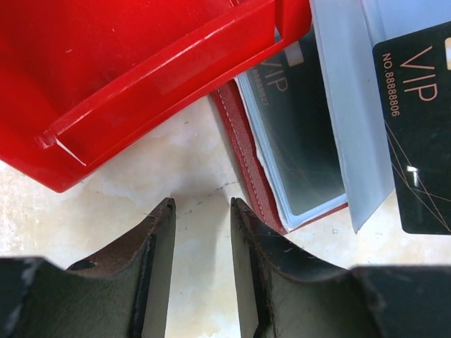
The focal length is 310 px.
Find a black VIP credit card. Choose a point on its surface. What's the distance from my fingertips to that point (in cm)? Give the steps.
Where the fingertips would meet: pixel (201, 206), depth ~ 14.9 cm
Black VIP credit card: pixel (439, 63), depth ~ 11.2 cm
Ahead = object depth - fingertip depth = 11.2 - 14.9 = -3.7 cm
Right of the fingertips ~ 8.7 cm
Down from the fingertips ~ -5.7 cm
Straight-line distance = sqrt(ahead**2 + right**2 + down**2) = sqrt((-3.7)**2 + 8.7**2 + (-5.7)**2) = 11.0 cm
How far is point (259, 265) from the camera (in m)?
0.078
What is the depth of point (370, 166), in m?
0.130
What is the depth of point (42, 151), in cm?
9.9
